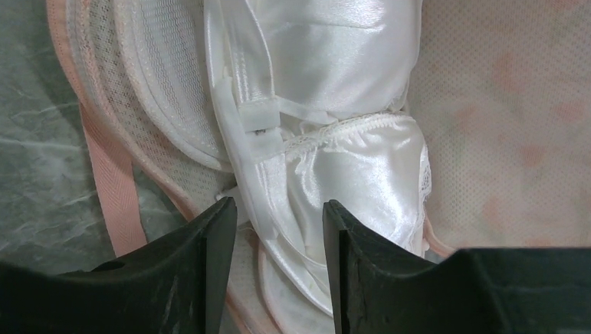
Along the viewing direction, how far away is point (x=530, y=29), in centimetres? Around 18.4 cm.
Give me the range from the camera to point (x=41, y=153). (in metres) The depth is 0.140 m.
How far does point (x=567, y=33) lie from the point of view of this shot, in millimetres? Depth: 178 mm.
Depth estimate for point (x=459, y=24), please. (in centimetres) I'd say 19.8 cm.
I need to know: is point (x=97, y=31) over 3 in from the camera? yes
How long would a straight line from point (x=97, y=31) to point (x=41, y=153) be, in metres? roughly 0.065 m
